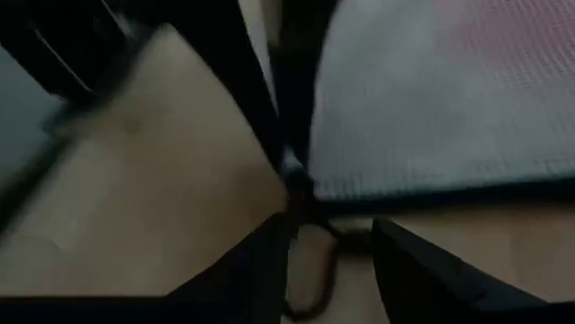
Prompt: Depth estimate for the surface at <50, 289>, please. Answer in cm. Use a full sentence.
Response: The surface at <50, 289> lies at roughly 13.6 centimetres from the camera.

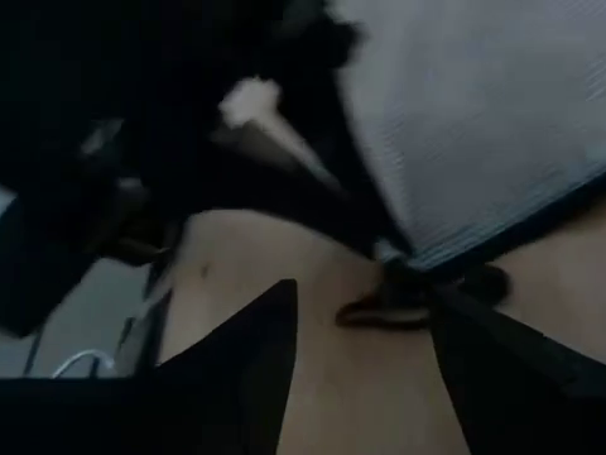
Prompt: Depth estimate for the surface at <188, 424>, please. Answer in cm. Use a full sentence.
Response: The surface at <188, 424> lies at roughly 4.2 centimetres from the camera.

